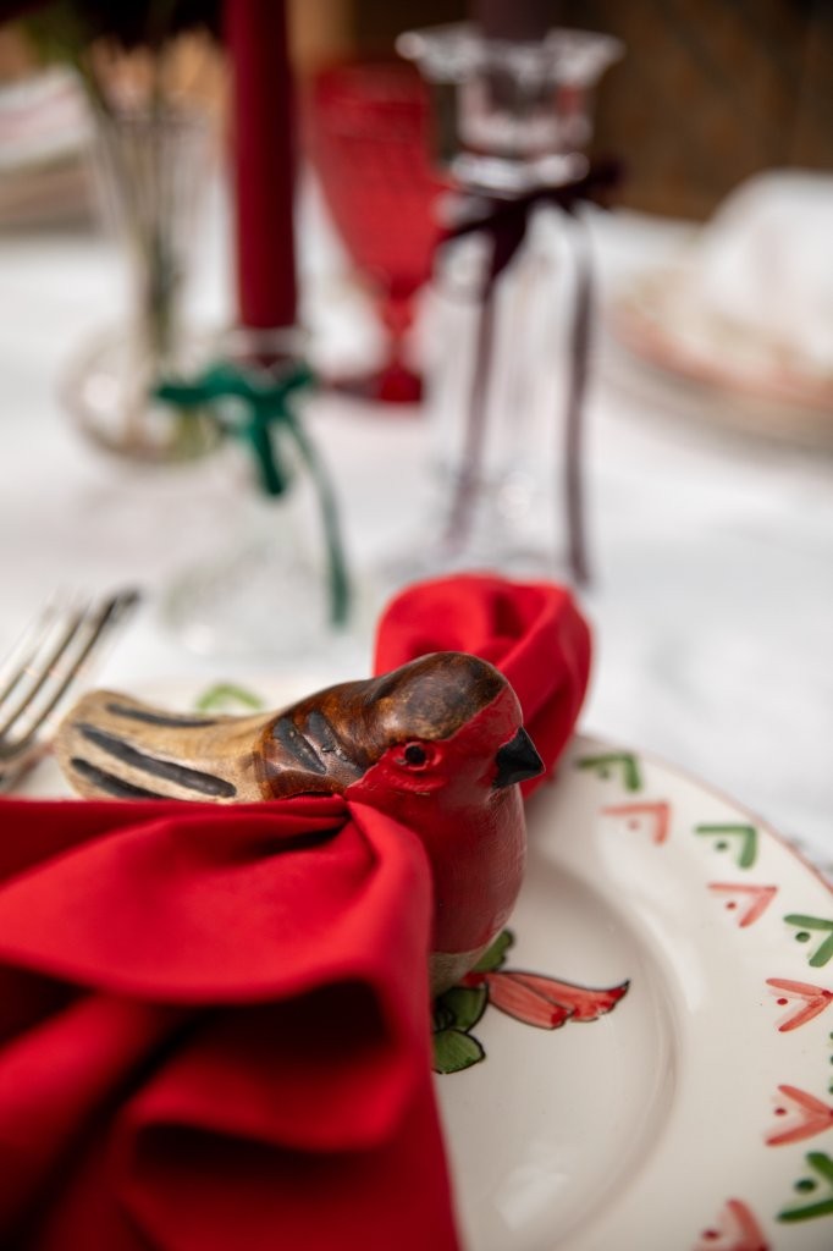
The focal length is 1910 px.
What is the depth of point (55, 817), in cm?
42.5
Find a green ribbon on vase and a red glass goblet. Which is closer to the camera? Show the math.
Green ribbon on vase: pixel (266, 447), depth ≈ 59.3 cm
Red glass goblet: pixel (380, 197), depth ≈ 77.4 cm
Compare the depths: 59.3 < 77.4
Closer: green ribbon on vase
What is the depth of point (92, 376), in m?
0.721
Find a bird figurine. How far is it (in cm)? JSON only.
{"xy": [359, 758], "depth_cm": 42.5}
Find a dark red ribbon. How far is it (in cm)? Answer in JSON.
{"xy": [503, 251], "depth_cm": 60.8}
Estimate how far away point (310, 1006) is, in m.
0.401
